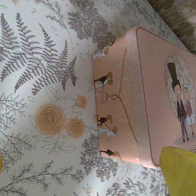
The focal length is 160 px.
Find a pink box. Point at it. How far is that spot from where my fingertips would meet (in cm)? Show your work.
Where the fingertips would meet: pixel (80, 156), depth ≈ 9.4 cm
Pink box: pixel (149, 93), depth ≈ 19.5 cm
Ahead = object depth − fingertip depth = 19.5 − 9.4 = 10.1 cm
Right of the fingertips ≈ 8.7 cm
Down from the fingertips ≈ -4.0 cm
Distance = √(ahead² + right² + down²) = √(10.1² + 8.7² + (-4.0)²) = 13.9 cm
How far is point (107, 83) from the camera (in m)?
0.235
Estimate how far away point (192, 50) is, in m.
0.578
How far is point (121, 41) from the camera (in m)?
0.216
